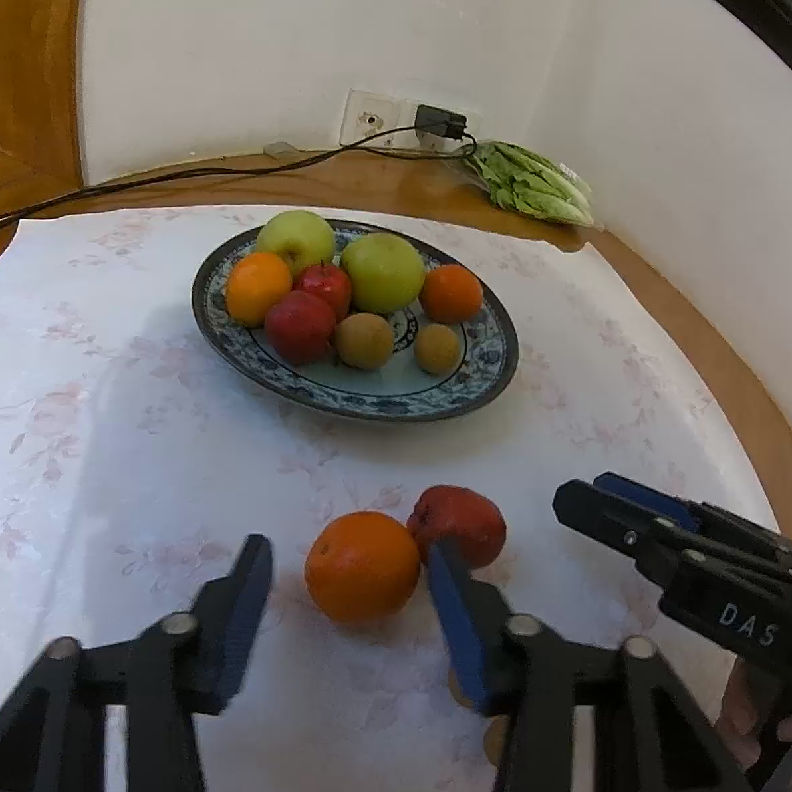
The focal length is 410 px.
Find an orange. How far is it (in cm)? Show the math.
Position in the image: (362, 567)
Endpoints: (307, 587), (416, 546)
Size in pixels = sqrt((416 - 307)**2 + (587 - 546)**2) = 116 px
Physical size ~ 3.4 cm
Depth = focal length * physical size / size in pixels = 410 * 3.4 / 116 = 12.0 cm
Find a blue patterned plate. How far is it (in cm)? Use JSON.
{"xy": [395, 393], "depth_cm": 18.6}
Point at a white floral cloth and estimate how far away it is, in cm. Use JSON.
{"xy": [77, 465], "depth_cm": 13.9}
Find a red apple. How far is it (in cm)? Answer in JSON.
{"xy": [321, 279], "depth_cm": 18.4}
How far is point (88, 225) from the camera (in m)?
0.247
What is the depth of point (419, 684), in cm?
12.0
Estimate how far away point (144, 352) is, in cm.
17.8
